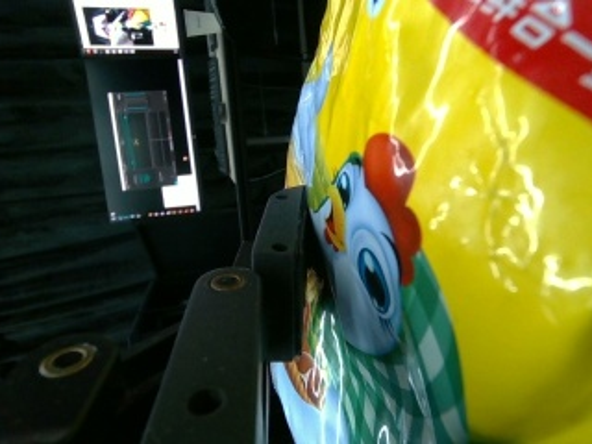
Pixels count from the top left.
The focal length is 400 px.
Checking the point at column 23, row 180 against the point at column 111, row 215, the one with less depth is the point at column 111, row 215.
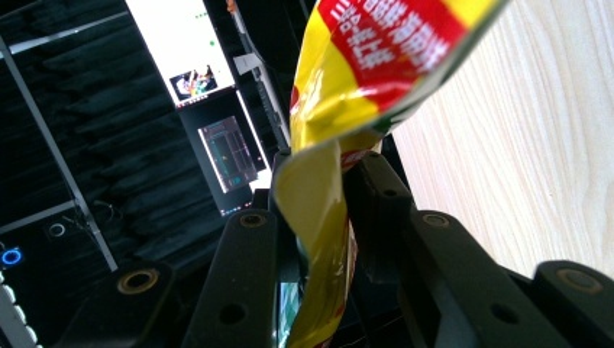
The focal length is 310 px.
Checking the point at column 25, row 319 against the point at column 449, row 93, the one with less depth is the point at column 449, row 93.
